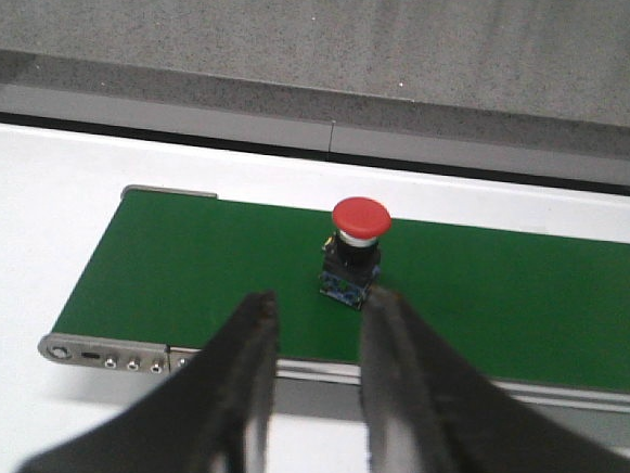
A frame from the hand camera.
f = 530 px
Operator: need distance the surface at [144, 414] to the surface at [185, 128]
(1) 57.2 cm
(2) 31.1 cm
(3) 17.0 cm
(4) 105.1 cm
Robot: 1
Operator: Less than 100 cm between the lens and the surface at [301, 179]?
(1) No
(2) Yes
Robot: 2
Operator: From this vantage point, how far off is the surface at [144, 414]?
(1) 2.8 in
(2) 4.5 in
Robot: 1
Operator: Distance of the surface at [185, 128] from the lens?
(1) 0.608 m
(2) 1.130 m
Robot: 1
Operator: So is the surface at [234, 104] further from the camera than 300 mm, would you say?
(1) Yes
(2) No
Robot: 1
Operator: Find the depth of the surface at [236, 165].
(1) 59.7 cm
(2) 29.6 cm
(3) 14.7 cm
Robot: 1
